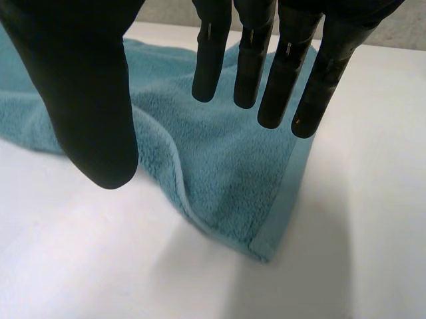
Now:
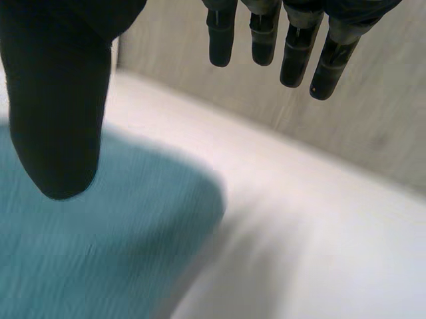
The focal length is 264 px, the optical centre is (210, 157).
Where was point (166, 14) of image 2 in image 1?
out of view
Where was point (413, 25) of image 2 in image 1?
out of view
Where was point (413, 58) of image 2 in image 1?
out of view
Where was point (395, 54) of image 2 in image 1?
out of view
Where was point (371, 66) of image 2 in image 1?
out of view
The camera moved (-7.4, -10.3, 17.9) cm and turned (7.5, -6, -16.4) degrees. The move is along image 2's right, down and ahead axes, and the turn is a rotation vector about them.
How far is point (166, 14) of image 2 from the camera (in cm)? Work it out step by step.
Match in image 1: out of view, so can't triangulate
Depth ≈ 73.3 cm
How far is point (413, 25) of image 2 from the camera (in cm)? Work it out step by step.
Match in image 1: out of view, so can't triangulate
Depth ≈ 44.3 cm
